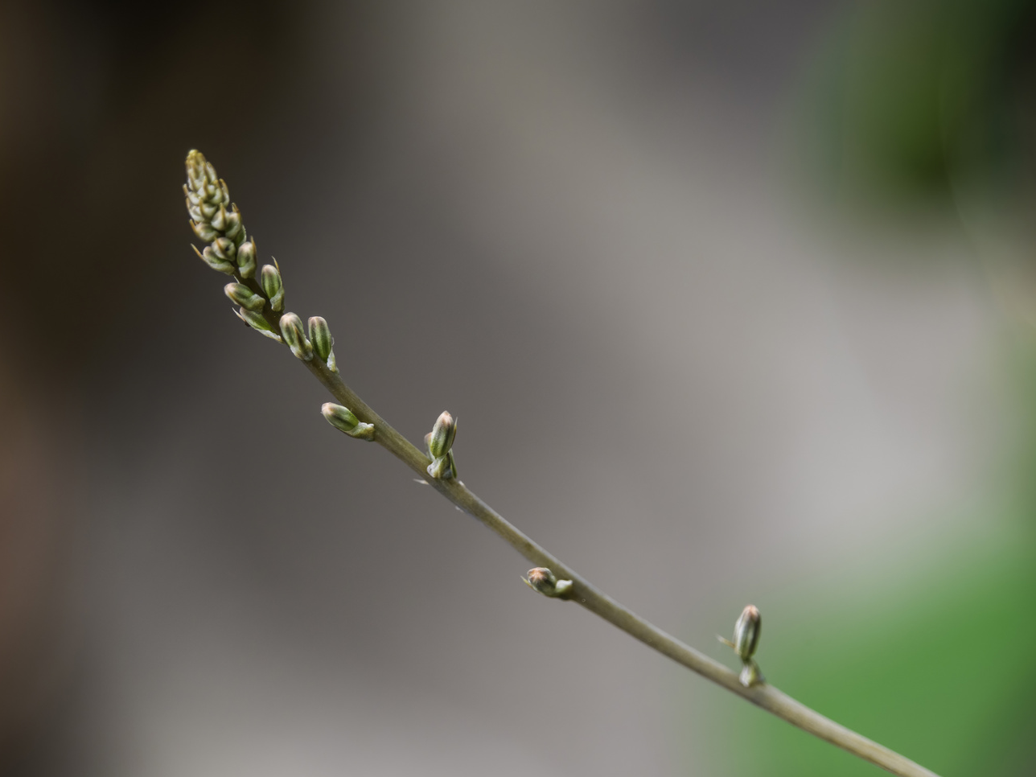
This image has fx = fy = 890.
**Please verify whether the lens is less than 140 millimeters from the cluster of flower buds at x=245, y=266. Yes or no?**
Yes

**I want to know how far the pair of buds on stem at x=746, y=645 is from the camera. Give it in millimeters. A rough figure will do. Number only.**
108

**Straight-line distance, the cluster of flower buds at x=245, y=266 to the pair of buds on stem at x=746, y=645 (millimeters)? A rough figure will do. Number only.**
74

